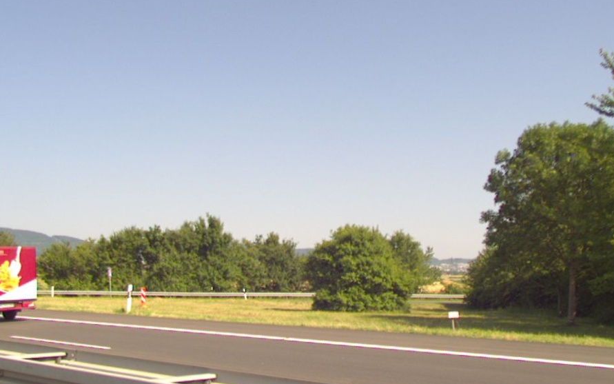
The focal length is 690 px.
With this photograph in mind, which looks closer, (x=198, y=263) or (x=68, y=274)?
(x=68, y=274)

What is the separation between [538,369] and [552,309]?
4212 centimetres

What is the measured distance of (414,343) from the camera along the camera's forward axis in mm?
14646

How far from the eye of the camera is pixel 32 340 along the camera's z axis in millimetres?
16299

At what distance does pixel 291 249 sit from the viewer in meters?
76.6

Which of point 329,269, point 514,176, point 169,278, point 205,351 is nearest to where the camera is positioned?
point 205,351

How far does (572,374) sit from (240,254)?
64003 mm

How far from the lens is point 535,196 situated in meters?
32.4

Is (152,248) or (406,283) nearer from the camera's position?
(406,283)

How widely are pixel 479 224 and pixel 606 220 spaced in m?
8.16

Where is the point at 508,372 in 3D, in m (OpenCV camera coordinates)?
(3.17, 2.77, 10.79)

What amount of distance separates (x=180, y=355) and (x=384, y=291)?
1335 inches

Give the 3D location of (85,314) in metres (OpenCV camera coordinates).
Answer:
(-8.27, 4.44, 24.98)

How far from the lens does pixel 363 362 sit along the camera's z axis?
11.9 meters

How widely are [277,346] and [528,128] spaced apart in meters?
20.2

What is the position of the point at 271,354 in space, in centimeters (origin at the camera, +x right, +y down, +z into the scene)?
(-71, 307, 1316)

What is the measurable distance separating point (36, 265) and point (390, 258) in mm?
31864

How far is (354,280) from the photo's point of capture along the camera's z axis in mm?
45546

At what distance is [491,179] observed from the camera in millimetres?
31723

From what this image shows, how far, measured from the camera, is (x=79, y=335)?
1703 cm

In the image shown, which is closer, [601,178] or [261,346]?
[261,346]

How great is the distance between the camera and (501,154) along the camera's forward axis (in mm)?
31828

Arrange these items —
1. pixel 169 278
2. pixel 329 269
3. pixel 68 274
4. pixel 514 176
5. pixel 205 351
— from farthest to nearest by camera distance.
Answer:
pixel 169 278 → pixel 329 269 → pixel 514 176 → pixel 68 274 → pixel 205 351
